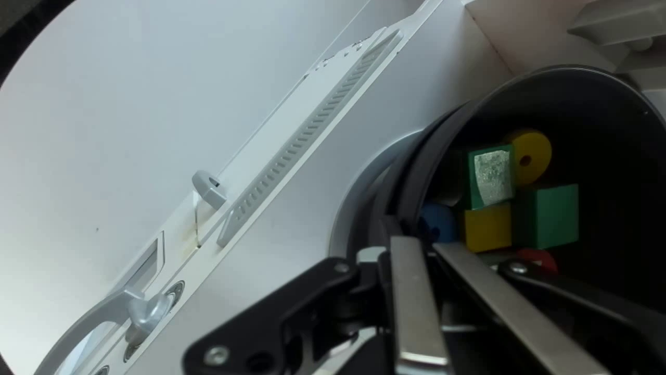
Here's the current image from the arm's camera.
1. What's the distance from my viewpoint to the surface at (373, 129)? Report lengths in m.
0.240 m
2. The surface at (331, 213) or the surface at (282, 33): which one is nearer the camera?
the surface at (331, 213)
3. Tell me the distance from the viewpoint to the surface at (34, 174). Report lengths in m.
0.554 m
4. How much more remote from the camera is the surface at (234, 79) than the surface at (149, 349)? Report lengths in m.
0.389 m
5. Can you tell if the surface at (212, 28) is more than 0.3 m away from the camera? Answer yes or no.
yes
